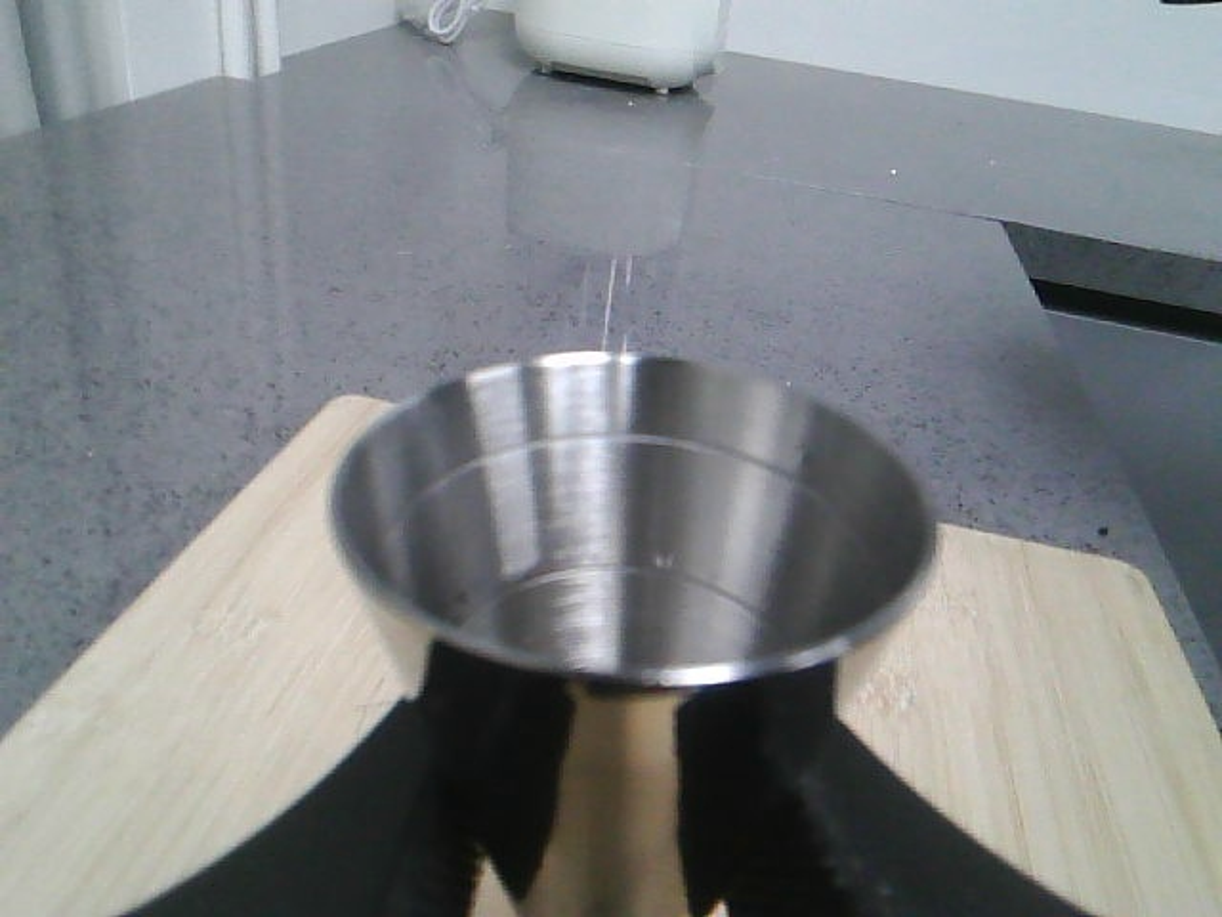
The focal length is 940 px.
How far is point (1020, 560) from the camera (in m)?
0.302
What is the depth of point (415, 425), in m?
0.082
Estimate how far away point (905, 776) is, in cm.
22.1
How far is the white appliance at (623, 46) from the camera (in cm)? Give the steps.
True size ~ 20.1 cm
Edges: (522, 46), (722, 46)
Apparent size = 722 - 522 = 200 px
Depth = focal length * true size / apparent size = 940 * 20.1 / 200 = 94.5 cm
